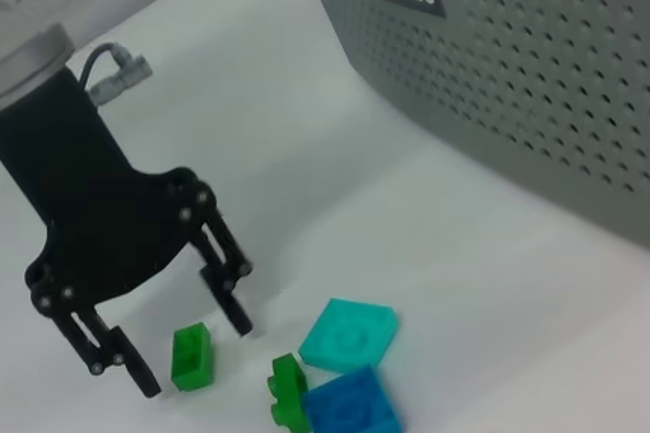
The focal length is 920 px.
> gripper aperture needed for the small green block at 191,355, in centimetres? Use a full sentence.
A grasp on the small green block at 191,355 requires a jaw opening of about 1.9 centimetres.
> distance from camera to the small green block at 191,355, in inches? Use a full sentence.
The z-distance from the camera to the small green block at 191,355 is 16.8 inches.
